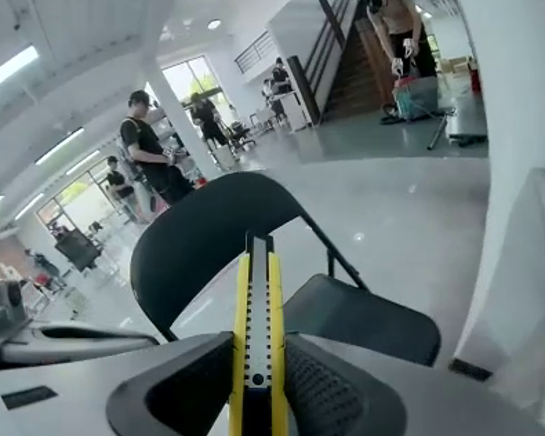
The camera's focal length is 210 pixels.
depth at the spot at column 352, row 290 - 0.516 meters
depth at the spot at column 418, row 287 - 0.862 meters
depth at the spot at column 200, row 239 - 0.438 meters
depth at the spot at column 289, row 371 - 0.094 meters
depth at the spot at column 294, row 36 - 2.964 meters
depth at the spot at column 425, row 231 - 1.091 meters
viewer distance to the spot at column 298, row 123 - 3.792 meters
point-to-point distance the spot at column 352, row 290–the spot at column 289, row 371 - 0.481 meters
